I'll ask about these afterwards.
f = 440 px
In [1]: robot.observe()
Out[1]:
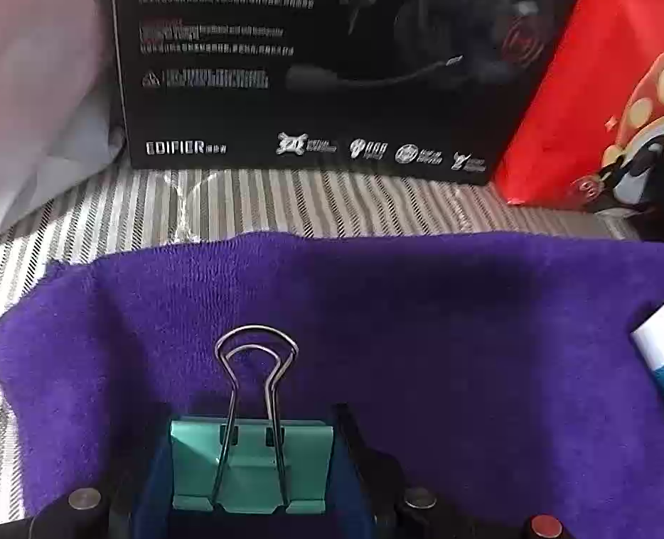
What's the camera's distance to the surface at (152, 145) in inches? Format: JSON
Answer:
{"value_in": 7.6}
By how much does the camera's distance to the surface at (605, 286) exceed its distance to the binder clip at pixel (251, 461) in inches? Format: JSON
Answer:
{"value_in": 4.4}
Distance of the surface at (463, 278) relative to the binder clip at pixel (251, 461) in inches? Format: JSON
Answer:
{"value_in": 4.4}
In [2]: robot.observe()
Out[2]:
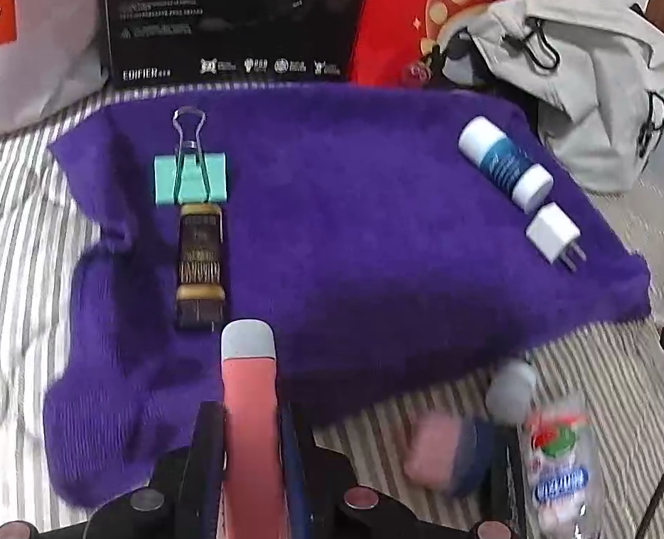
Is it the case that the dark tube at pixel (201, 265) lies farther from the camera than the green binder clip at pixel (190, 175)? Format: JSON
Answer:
{"value": false}
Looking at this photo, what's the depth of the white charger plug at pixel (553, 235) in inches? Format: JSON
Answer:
{"value_in": 10.8}
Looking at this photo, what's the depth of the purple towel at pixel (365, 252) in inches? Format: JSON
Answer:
{"value_in": 9.7}
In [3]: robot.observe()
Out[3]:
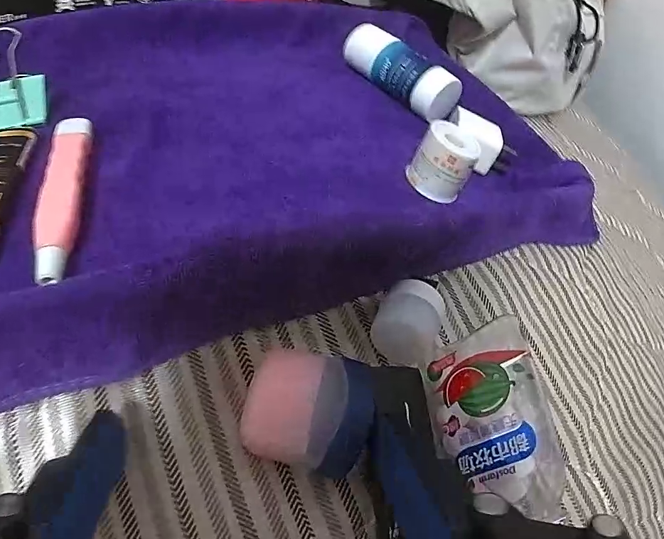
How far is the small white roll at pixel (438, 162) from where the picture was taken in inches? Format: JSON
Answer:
{"value_in": 7.9}
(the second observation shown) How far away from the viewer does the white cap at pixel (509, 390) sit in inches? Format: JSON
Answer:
{"value_in": 7.7}
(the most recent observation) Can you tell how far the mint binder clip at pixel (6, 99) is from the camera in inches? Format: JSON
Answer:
{"value_in": 6.1}
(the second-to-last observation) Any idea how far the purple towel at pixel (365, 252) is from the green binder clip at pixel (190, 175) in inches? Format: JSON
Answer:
{"value_in": 4.3}
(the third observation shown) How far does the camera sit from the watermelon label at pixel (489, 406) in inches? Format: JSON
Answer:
{"value_in": 4.8}
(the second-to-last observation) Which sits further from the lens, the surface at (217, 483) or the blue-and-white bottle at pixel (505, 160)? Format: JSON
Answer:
{"value": "blue-and-white bottle at pixel (505, 160)"}
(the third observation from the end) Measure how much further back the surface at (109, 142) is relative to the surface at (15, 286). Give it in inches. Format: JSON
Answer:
{"value_in": 1.4}
